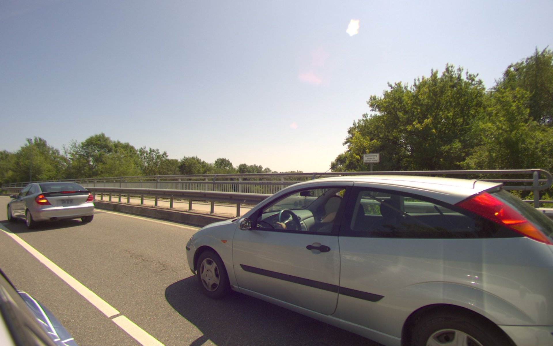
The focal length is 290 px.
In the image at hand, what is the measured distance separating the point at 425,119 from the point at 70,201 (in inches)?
812

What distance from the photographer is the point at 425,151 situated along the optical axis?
1975cm

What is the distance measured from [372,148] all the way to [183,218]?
15742 mm

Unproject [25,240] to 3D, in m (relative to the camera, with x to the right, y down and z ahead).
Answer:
(-6.00, 1.62, 6.99)

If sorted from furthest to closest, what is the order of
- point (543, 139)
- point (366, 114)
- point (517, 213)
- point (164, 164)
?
point (164, 164)
point (366, 114)
point (543, 139)
point (517, 213)

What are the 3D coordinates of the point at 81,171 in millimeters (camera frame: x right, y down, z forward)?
(-31215, -101, 46922)

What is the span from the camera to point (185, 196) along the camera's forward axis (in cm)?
1005

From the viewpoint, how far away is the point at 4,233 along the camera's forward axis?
310 inches

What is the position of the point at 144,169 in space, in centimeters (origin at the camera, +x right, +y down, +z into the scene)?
(-2527, -59, 5691)

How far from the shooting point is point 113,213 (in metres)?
12.3

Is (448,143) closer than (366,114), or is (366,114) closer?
(448,143)

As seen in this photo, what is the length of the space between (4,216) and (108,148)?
126 feet

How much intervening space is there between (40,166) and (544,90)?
5675 cm

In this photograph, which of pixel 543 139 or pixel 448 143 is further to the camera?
pixel 448 143

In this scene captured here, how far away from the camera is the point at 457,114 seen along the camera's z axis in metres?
21.2

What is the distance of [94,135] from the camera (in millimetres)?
47552

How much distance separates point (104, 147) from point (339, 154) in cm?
3759

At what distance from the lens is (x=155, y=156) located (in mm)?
59737

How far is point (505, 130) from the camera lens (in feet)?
44.6

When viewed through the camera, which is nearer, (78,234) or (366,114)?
(78,234)

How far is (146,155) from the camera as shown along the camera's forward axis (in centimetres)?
5573

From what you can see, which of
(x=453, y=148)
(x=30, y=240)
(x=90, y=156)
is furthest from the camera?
(x=90, y=156)

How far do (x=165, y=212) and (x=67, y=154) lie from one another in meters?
47.4
